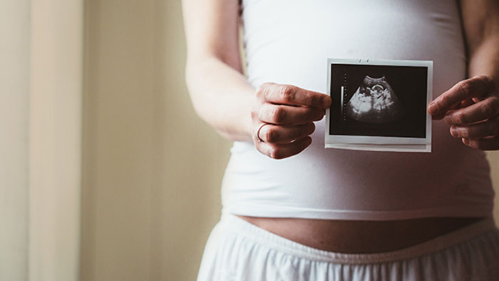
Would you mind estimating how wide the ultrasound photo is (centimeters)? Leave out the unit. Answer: 9.8
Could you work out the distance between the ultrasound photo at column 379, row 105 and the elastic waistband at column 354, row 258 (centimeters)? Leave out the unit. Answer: 17.0
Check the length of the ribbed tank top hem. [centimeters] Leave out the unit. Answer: 30.0
